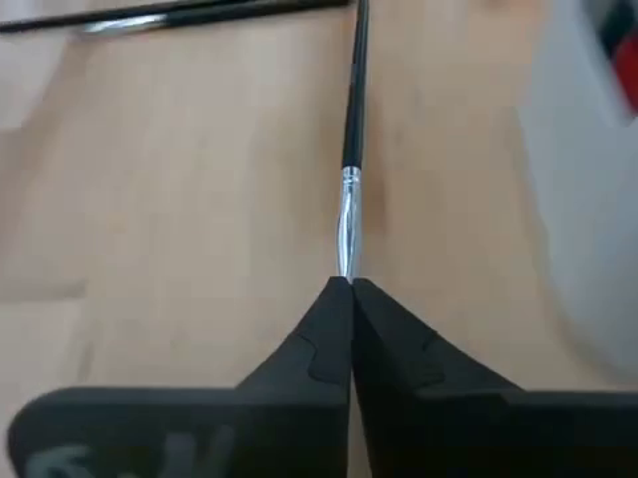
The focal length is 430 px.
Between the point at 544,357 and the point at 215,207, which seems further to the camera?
the point at 215,207

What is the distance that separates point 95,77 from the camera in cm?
19.2

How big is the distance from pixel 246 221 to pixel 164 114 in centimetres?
6.9

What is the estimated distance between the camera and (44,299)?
127 mm

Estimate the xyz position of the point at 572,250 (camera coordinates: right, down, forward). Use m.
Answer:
(0.067, 0.003, 0.114)

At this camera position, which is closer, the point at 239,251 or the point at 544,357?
the point at 544,357

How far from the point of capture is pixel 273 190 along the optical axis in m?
0.151

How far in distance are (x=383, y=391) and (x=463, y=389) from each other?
0.66 inches

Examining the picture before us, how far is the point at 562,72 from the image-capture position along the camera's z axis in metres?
0.125

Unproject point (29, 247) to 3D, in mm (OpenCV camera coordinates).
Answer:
(-94, 3, 138)

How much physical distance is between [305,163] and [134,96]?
85 millimetres

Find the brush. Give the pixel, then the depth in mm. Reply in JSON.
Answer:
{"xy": [354, 146], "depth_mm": 155}

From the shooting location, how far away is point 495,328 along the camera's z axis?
11.9 centimetres

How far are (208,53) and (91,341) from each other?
0.469ft

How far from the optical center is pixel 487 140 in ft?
0.535

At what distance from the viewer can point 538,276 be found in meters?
0.127

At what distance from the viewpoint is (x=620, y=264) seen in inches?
3.63

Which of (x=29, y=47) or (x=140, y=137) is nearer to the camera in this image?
(x=140, y=137)
